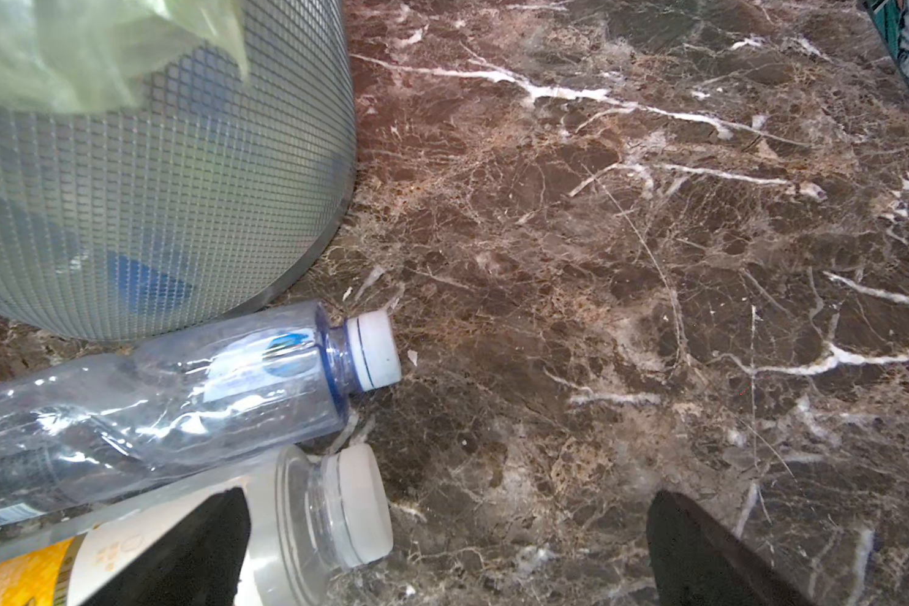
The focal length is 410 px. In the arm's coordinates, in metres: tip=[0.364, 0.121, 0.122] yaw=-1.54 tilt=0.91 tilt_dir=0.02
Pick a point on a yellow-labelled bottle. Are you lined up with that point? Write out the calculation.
Yellow-labelled bottle: pixel (308, 510)
Where the gripper would land, going straight down: (438, 503)
Offset right in the image: about -0.045 m
Offset up in the image: about -0.001 m
Image right, in the arm's axes = (cos(yaw), sin(yaw)) = (cos(-1.54), sin(-1.54)) = (0.031, -1.000)
Image up, in the arm's axes = (-sin(yaw), cos(yaw)) = (1.000, 0.031)
Move = offset right * image right + offset up * image up = -0.045 * (0.031, -1.000) + (-0.001) * (1.000, 0.031) = (-0.002, 0.045) m
Target = tip + move = (0.364, 0.121) + (-0.002, 0.045) = (0.362, 0.166) m
Length of the move = sqrt((-0.002)^2 + 0.045^2) = 0.045 m
Lined up (within 0.02 m)? 0.045 >= 0.02, so no
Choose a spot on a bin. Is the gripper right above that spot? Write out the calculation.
Bin: pixel (116, 185)
Where the gripper would land, going straight down: (438, 503)
Offset right in the image: about -0.096 m
Offset up in the image: about 0.082 m
Image right, in the arm's axes = (cos(yaw), sin(yaw)) = (cos(-1.54), sin(-1.54)) = (0.031, -1.000)
Image up, in the arm's axes = (-sin(yaw), cos(yaw)) = (1.000, 0.031)
Move = offset right * image right + offset up * image up = -0.096 * (0.031, -1.000) + 0.082 * (1.000, 0.031) = (0.079, 0.099) m
Target = tip + move = (0.364, 0.121) + (0.079, 0.099) = (0.443, 0.220) m
Length of the move = sqrt(0.079^2 + 0.099^2) = 0.127 m
Lined up (within 0.02 m)? 0.127 >= 0.02, so no
